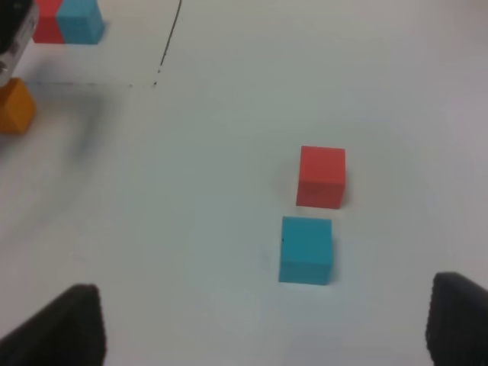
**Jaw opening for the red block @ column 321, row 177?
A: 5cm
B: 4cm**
B

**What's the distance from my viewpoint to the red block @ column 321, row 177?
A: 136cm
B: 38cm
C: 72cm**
B

